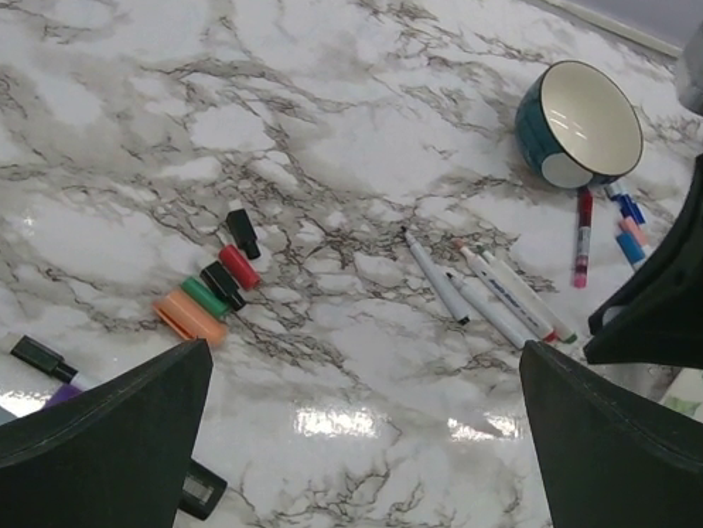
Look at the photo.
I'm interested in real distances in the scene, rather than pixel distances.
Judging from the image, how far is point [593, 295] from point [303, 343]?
~26.9 centimetres
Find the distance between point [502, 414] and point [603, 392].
~32.5 centimetres
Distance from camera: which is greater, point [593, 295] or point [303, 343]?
Point [593, 295]
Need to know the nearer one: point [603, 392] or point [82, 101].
Point [603, 392]
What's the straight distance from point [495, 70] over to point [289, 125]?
~22.9 centimetres
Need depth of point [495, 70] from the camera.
~53.2 centimetres
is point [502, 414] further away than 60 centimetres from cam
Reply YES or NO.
NO
